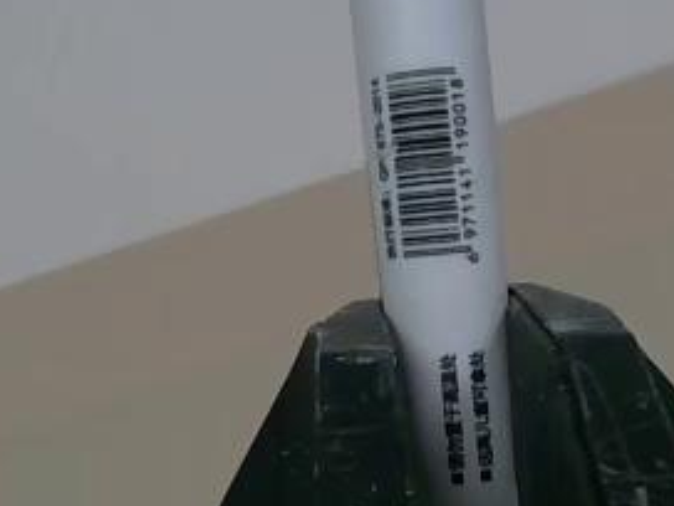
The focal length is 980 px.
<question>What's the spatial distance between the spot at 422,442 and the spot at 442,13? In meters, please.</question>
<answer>about 0.039 m</answer>
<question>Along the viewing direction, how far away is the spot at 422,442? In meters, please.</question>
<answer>about 0.089 m</answer>
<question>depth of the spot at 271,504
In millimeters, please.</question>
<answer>about 67 mm</answer>
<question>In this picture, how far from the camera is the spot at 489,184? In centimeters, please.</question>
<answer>about 9.0 cm</answer>
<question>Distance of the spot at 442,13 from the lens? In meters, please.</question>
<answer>about 0.089 m</answer>
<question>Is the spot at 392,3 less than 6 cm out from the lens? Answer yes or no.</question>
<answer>no</answer>
